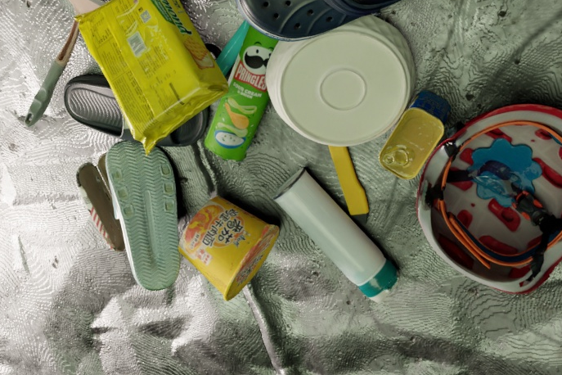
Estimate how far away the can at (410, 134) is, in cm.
101.8
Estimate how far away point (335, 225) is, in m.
1.091
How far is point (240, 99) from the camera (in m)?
1.061
